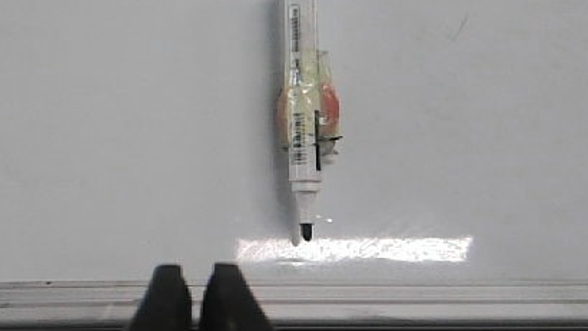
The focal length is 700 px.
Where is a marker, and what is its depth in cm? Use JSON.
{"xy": [302, 56], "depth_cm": 32.6}
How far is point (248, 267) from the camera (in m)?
0.326
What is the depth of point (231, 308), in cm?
9.6
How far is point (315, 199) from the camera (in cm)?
33.5
